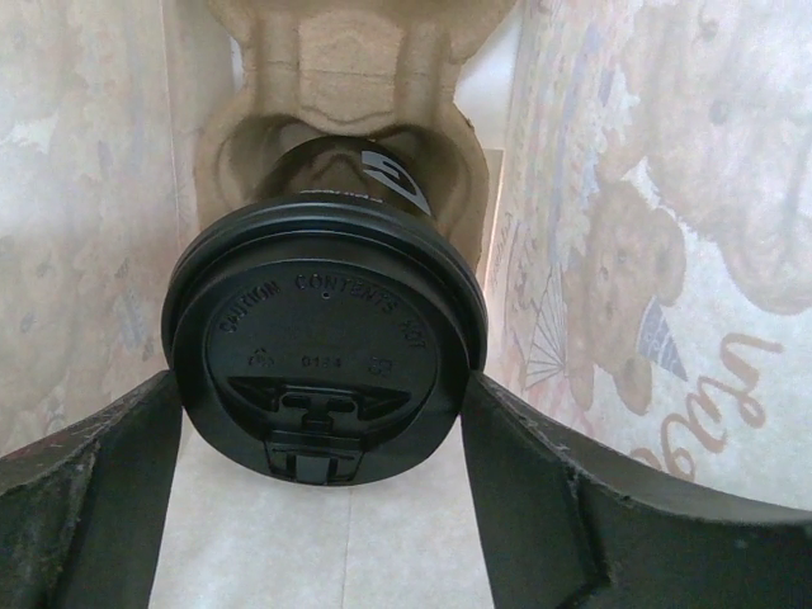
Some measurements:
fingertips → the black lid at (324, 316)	2.5 centimetres
